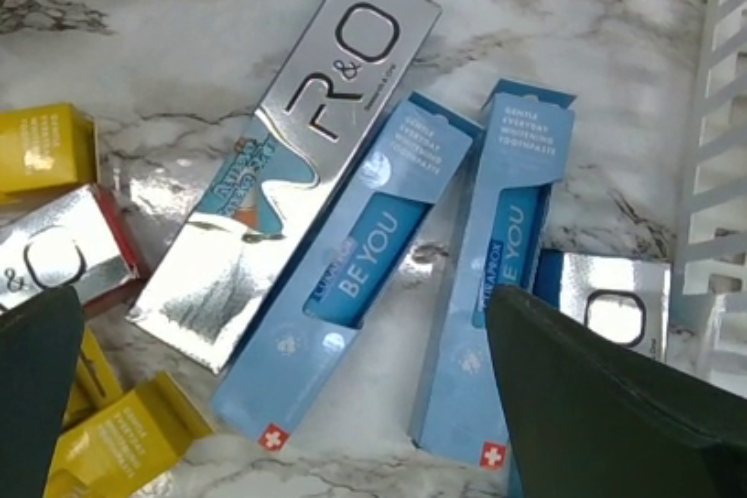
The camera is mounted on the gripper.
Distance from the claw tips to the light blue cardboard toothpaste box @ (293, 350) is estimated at 160 mm.
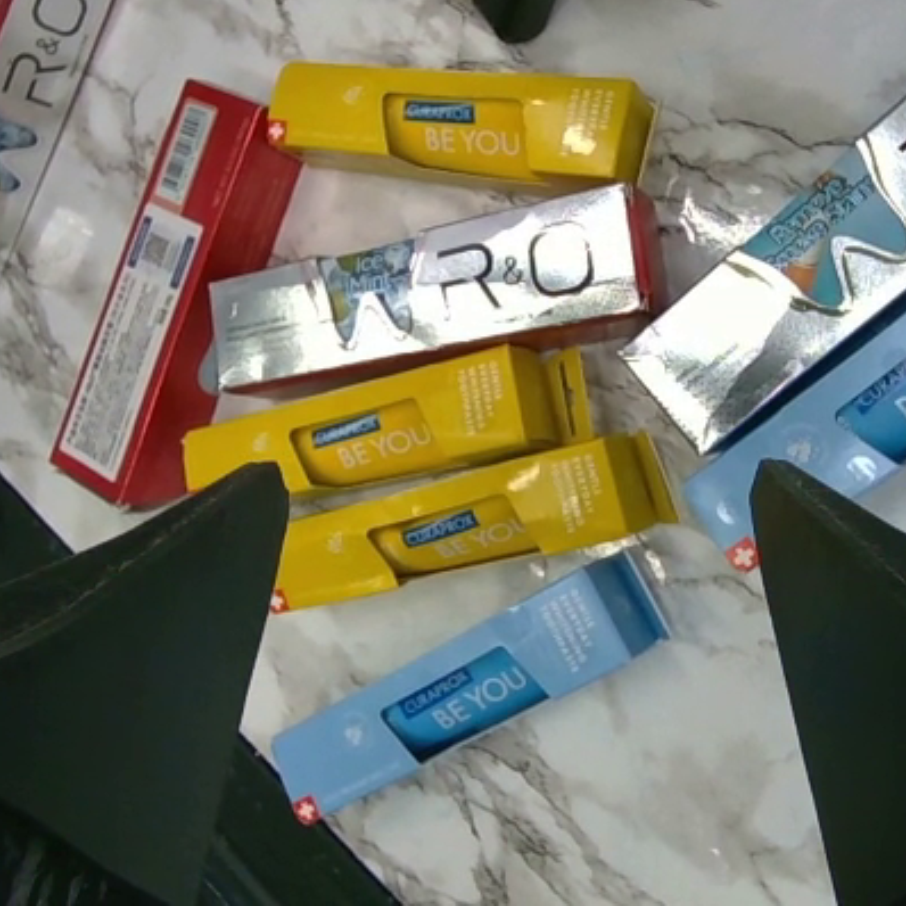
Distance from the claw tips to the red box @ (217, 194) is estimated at 282 mm.
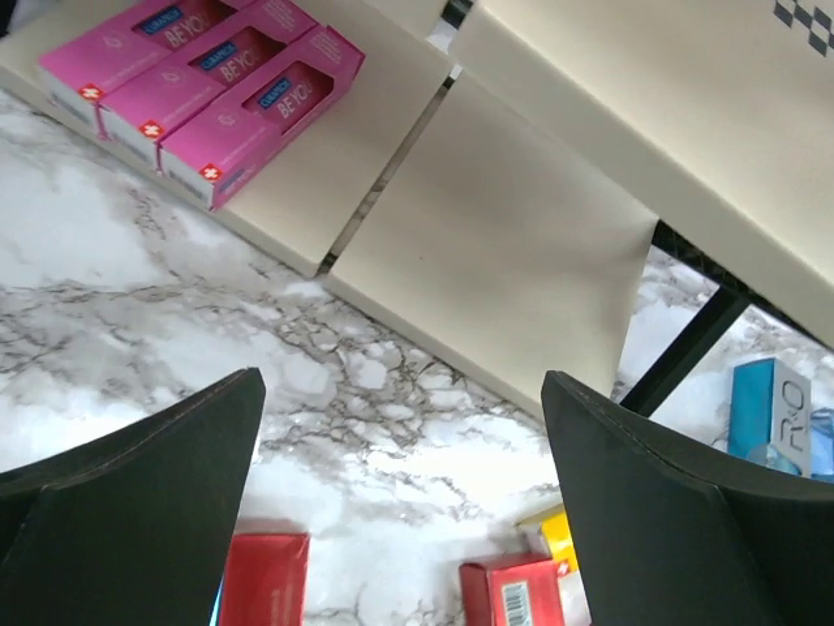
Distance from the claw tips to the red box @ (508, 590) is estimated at 222 mm.
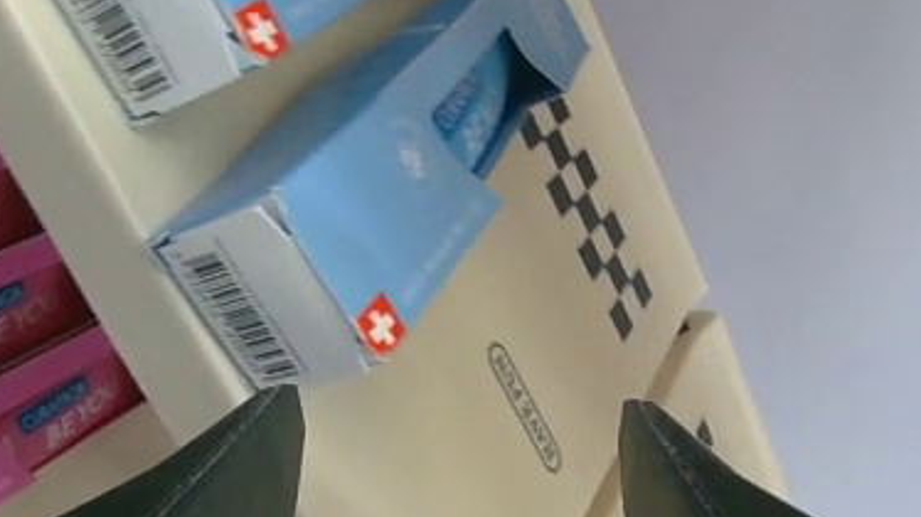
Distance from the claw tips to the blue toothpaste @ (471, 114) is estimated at 104 mm.
